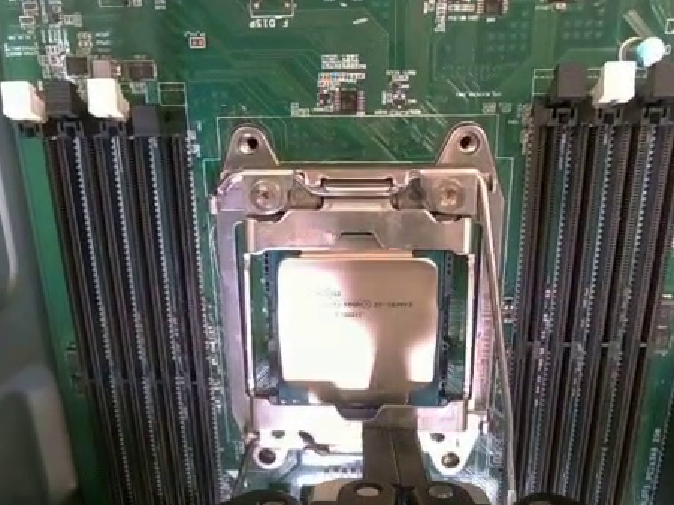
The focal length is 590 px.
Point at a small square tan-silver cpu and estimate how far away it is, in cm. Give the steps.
Position in the image: (357, 318)
Endpoints: (278, 322), (437, 322)
Size in the image = 437 - 278 = 159 px
Actual size ≈ 4.2 cm
Distance = focal length * actual size / size in the image = 590 * 4.2 / 159 = 15.6 cm
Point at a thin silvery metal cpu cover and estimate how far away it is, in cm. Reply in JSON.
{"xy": [357, 226], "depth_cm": 15.0}
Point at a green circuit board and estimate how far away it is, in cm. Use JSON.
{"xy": [357, 23], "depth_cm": 14.1}
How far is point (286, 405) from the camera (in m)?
0.168
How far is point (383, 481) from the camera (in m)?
0.120
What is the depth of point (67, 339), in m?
0.172
